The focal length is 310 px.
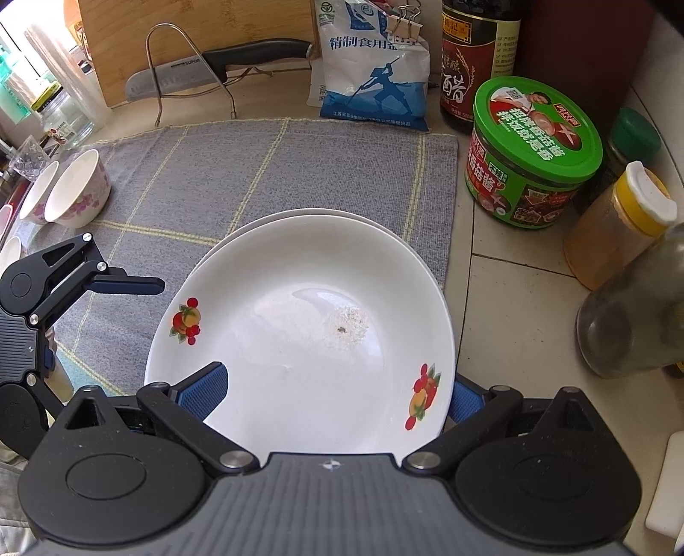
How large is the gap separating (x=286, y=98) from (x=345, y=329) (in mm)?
310

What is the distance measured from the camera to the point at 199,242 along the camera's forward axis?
0.880ft

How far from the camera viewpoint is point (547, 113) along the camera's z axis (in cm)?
16.2

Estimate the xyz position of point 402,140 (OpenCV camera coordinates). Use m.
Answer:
(0.067, -0.143, 0.269)

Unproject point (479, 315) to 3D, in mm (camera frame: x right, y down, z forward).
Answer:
(104, 15, 204)

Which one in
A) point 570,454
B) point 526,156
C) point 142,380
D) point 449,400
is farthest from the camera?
point 142,380

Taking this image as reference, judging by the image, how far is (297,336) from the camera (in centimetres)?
17.5

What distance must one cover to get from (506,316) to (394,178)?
14.5 cm

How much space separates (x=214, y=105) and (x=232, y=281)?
31.6 cm

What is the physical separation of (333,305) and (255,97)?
0.325 m

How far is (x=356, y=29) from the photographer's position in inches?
9.20

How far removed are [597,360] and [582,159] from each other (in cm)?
13.6

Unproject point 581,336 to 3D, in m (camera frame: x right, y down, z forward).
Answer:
(0.176, 0.030, 0.170)

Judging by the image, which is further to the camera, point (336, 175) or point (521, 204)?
point (336, 175)

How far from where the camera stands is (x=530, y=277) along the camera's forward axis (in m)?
0.206

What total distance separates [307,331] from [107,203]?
0.345 m

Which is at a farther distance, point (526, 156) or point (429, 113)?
point (429, 113)

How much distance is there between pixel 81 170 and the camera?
317 millimetres

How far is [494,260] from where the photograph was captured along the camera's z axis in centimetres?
21.6

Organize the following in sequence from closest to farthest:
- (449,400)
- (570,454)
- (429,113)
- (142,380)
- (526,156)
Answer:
(570,454)
(449,400)
(526,156)
(142,380)
(429,113)

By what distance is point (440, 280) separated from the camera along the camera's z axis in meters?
0.216

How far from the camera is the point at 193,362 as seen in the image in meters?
0.175

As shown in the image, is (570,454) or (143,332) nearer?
(570,454)
